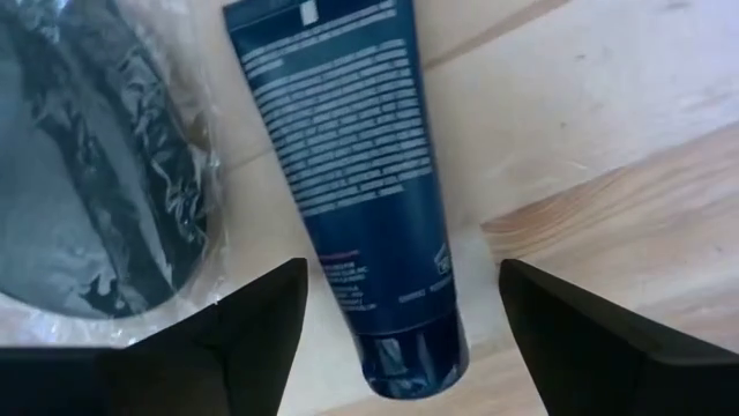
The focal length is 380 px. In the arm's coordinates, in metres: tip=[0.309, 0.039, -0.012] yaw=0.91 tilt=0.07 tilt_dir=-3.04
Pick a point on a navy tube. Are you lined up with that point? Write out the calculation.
Navy tube: pixel (345, 184)
Spot straight below the gripper: (405, 274)
Error right in the image ≈ -0.015 m
Error up in the image ≈ 0.030 m
Image right, in the arm's axes = (cos(yaw), sin(yaw)) = (cos(0.91), sin(0.91)) = (0.614, 0.790)
Image up, in the arm's axes = (-sin(yaw), cos(yaw)) = (-0.790, 0.614)
Move = error right * image right + error up * image up = -0.015 * (0.614, 0.790) + 0.030 * (-0.790, 0.614) = (-0.033, 0.007) m
Goal = tip + move = (0.309, 0.039) + (-0.033, 0.007) = (0.276, 0.046) m
Distance to move = sqrt((-0.033)^2 + 0.007^2) = 0.034 m
Lined up (within 0.02 m)? 0.034 >= 0.02, so no
